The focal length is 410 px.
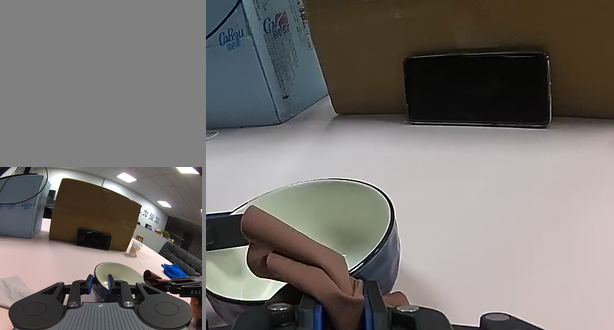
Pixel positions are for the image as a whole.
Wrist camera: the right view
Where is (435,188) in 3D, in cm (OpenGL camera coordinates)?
(2.2, -2.0, -34.3)

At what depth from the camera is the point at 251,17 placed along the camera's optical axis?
51.9cm

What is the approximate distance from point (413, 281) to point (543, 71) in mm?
262

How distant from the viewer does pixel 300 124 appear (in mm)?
569

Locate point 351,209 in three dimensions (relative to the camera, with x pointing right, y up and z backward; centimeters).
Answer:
(-3.7, -2.8, -25.7)

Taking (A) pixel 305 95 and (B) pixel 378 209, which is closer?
(B) pixel 378 209

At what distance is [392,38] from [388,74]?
0.159ft

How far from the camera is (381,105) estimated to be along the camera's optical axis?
0.530 meters

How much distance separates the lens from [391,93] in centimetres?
51.4

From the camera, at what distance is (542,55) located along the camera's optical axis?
39.4 cm

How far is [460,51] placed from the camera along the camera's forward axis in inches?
17.46

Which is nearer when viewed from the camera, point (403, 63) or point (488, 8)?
point (488, 8)

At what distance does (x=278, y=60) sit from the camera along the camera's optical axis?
571mm

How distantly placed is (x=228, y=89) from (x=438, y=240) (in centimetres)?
46.7

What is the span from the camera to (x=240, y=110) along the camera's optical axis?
1.982ft

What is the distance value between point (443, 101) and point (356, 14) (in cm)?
15.1

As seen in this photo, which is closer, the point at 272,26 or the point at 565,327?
the point at 565,327
